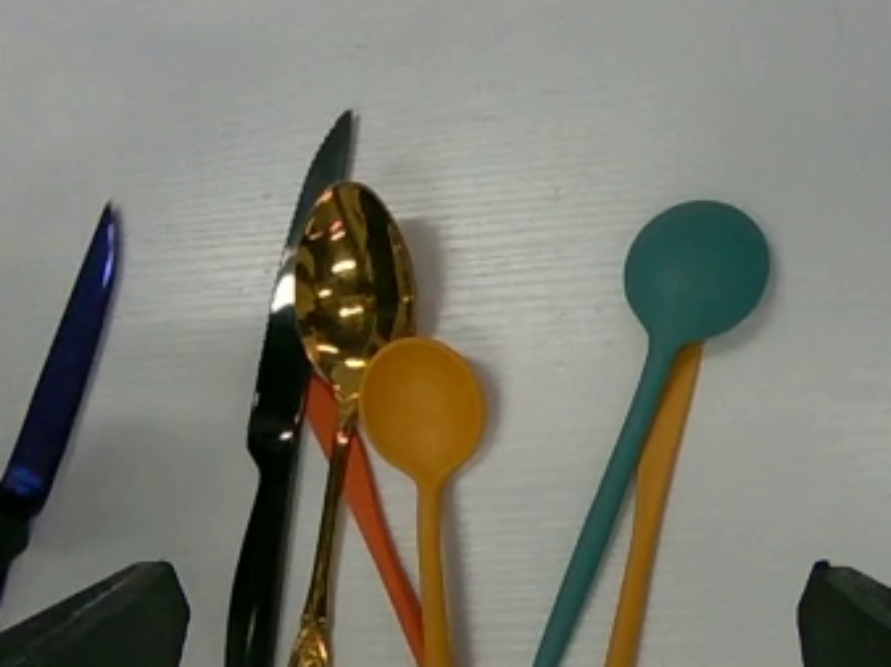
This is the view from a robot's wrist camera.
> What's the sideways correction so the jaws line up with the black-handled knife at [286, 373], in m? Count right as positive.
-0.067
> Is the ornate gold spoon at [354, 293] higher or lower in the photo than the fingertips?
Higher
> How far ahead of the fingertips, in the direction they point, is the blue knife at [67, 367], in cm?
18.1
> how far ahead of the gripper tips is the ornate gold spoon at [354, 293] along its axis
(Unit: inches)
6.3
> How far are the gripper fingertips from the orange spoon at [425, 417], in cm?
17.8
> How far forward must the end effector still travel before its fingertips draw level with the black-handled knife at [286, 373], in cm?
16.2
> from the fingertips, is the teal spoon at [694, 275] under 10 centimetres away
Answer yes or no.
No
